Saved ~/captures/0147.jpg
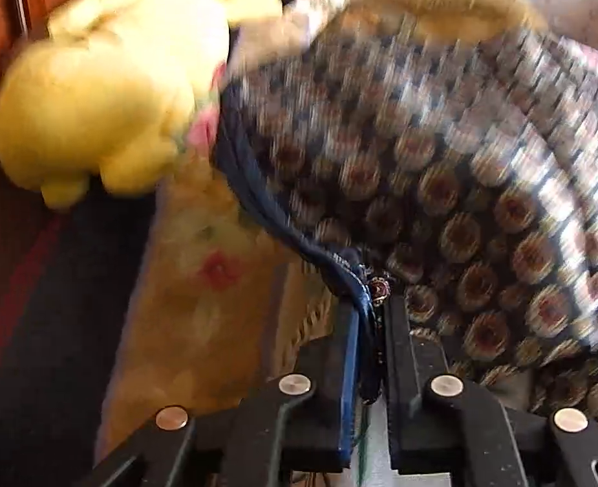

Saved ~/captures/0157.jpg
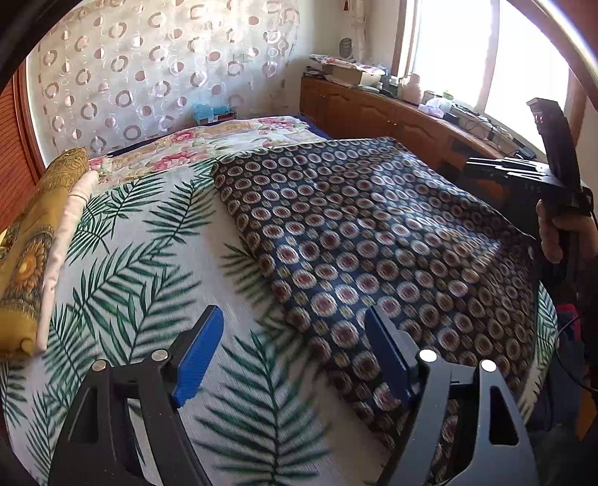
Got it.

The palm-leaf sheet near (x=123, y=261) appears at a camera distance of 165mm.
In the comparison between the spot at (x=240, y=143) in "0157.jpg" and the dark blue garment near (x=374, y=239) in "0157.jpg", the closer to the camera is the dark blue garment near (x=374, y=239) in "0157.jpg".
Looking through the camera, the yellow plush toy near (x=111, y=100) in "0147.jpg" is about 350mm away.
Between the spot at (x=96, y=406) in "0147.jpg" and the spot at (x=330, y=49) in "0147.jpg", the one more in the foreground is the spot at (x=330, y=49) in "0147.jpg".
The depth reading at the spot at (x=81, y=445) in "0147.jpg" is 308mm.
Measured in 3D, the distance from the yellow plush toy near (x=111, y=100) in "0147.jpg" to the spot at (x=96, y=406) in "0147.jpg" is 293mm.
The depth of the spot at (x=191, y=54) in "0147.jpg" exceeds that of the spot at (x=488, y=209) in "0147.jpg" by 333mm.
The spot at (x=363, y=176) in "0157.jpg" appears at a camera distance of 242mm.
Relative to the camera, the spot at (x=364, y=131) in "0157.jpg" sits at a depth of 1411mm.
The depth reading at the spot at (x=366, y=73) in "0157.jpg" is 1219mm.
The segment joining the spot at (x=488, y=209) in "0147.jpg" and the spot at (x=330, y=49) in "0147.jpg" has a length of 125mm.
